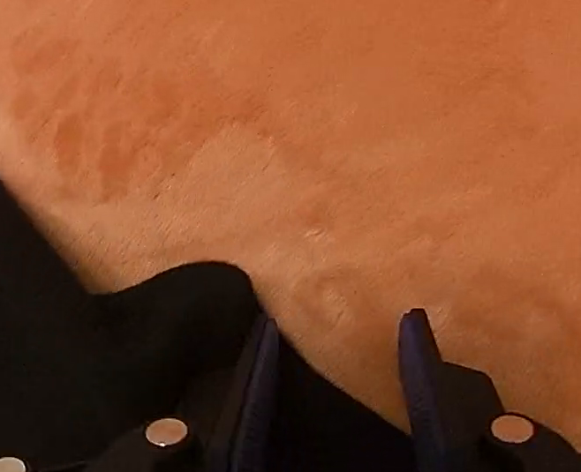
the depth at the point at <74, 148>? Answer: 5.0 inches
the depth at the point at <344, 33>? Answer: 4.4 inches
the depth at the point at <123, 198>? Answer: 4.8 inches
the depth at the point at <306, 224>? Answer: 4.3 inches
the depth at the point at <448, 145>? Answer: 4.0 inches
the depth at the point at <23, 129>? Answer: 5.3 inches
